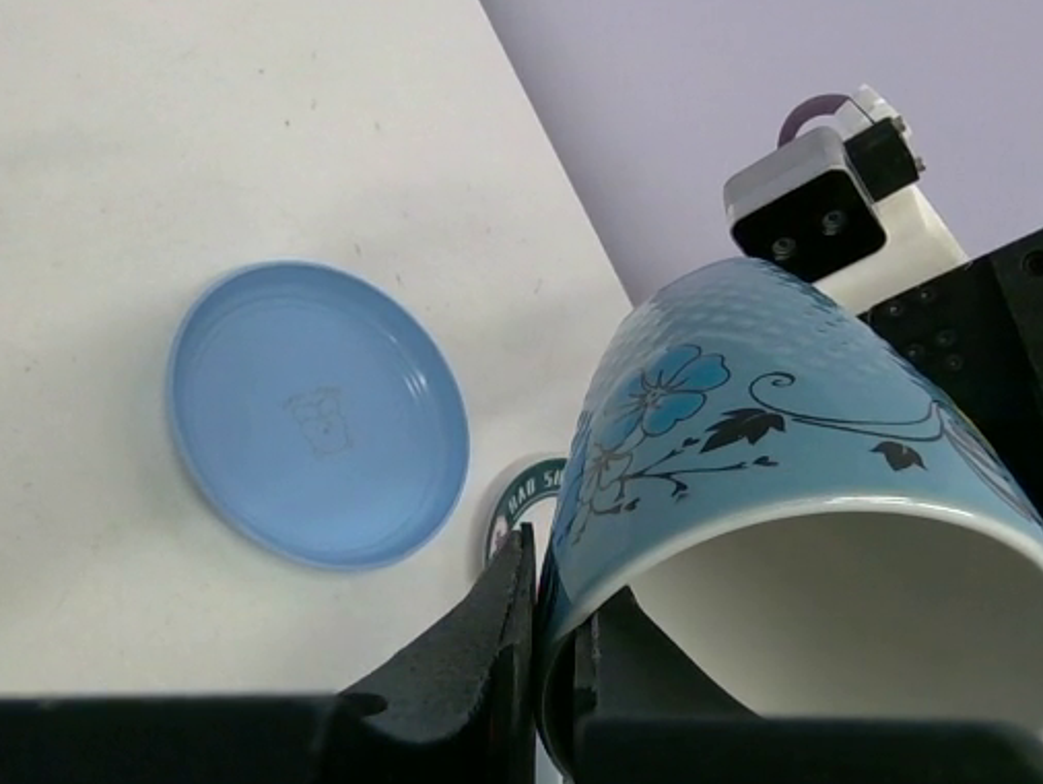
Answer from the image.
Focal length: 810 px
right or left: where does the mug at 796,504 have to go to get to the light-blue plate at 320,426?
left

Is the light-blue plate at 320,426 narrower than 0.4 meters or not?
yes

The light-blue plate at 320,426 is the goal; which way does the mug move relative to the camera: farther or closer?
farther

